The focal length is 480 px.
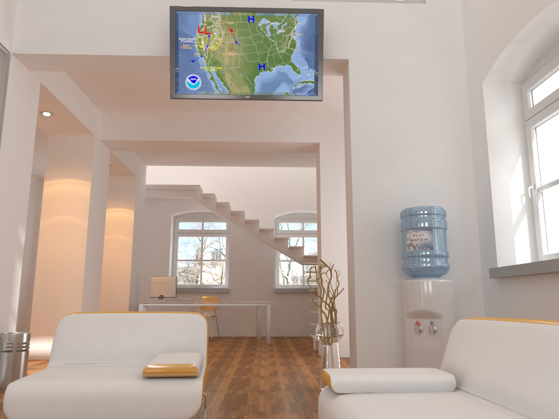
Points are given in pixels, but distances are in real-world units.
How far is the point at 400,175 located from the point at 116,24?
119 inches

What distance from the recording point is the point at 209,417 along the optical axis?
310 centimetres

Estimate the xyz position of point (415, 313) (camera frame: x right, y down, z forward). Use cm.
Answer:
(107, 81, 379)

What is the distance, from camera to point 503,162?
13.5 feet

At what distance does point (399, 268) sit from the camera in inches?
167

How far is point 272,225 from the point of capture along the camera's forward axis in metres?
10.7

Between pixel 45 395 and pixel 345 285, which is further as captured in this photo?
pixel 345 285

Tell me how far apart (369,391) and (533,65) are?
11.0 ft

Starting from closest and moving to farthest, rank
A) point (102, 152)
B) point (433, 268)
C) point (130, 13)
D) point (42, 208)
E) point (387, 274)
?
point (433, 268) < point (387, 274) < point (130, 13) < point (42, 208) < point (102, 152)

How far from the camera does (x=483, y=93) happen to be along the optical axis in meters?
4.24

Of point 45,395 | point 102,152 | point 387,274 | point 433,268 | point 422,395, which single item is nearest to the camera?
point 422,395

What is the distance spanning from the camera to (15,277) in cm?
460

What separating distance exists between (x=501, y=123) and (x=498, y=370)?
295 cm

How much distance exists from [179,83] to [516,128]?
9.83 ft

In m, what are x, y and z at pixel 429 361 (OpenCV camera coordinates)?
(1.15, 1.16, 3.71)

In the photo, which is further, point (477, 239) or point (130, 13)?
point (130, 13)

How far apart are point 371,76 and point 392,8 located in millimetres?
747

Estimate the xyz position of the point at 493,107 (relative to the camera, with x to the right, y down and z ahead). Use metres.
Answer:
(1.86, -0.89, 4.22)

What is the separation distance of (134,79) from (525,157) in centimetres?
441

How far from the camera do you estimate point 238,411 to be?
10.7ft

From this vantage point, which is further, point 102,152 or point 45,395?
point 102,152

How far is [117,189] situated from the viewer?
8.84 meters

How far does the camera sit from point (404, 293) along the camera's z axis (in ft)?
12.8
